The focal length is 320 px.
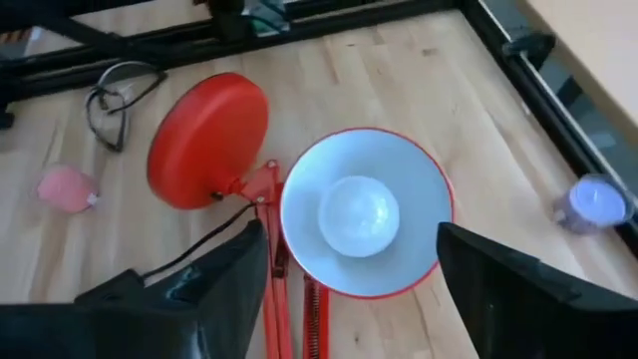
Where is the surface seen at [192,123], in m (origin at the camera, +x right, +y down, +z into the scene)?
(-0.107, -0.047, 0.265)

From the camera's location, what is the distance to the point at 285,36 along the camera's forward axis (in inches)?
19.69

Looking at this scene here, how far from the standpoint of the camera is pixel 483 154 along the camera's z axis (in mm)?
392

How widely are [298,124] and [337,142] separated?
196 mm

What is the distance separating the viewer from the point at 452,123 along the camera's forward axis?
0.416 m

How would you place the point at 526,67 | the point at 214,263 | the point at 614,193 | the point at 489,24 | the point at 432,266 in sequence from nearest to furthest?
the point at 214,263
the point at 432,266
the point at 614,193
the point at 526,67
the point at 489,24

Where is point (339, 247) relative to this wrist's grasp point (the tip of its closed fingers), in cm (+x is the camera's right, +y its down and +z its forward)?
(0.1, 2.8, 11.4)

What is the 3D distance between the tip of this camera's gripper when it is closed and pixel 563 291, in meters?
0.060

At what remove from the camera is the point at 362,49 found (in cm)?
49.1

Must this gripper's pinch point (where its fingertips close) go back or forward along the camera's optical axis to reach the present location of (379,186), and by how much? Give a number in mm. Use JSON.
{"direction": "forward", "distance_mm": 121}

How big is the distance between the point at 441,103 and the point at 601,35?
0.316 meters

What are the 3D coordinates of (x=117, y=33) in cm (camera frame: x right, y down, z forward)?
(-35.0, -25.1, 54.4)

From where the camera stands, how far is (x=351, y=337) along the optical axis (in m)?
0.306

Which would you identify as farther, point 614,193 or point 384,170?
point 614,193

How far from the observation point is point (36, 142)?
445 millimetres

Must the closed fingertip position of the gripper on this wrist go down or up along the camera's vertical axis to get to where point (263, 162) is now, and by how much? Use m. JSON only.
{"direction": "up", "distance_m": 0.042}

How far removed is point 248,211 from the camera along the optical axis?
0.374 metres

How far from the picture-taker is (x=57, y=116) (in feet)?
1.526

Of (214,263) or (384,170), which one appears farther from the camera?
(384,170)

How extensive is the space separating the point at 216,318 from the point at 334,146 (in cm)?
18.9

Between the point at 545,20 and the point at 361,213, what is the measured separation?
547 mm

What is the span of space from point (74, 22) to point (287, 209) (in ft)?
1.407

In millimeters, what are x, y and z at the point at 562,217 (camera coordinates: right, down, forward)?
(254, 39, 337)

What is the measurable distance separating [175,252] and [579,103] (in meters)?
0.589

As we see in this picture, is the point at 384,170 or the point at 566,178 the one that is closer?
the point at 384,170

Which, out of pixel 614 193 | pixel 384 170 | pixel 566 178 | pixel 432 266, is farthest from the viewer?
pixel 566 178

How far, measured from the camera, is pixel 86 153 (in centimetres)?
43.0
